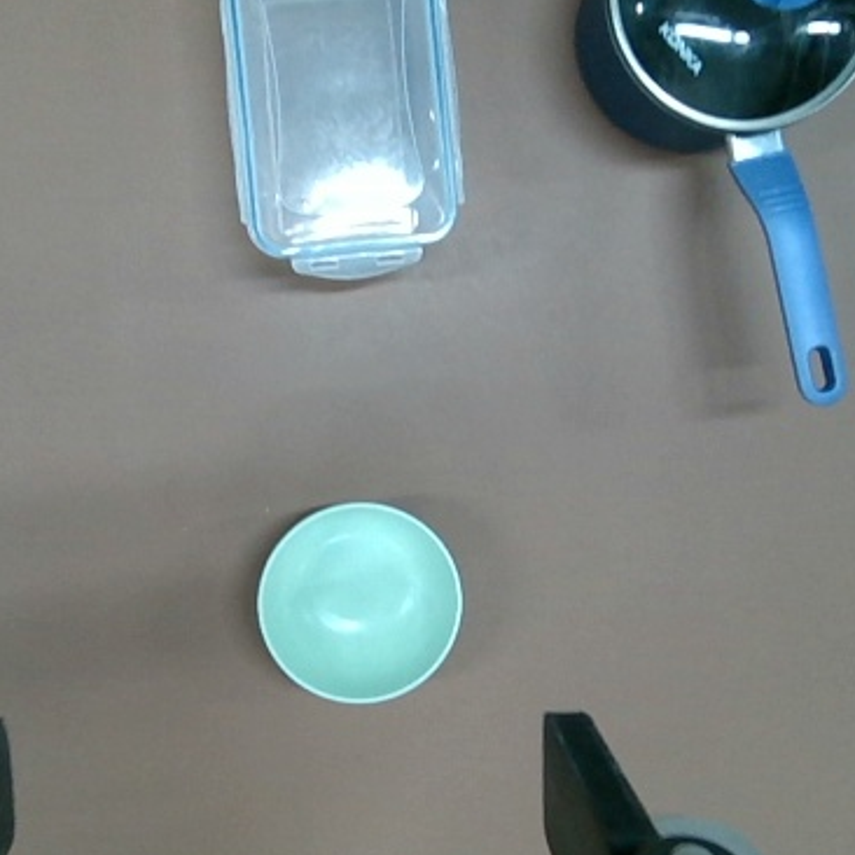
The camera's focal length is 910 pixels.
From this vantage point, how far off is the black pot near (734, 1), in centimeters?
Its depth is about 57.0 cm.
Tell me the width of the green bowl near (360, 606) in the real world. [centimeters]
The green bowl near (360, 606): about 14.0 cm.
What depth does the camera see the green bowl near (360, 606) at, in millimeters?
Roughly 641 mm from the viewpoint.
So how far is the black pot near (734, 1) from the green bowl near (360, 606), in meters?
Approximately 0.470 m.
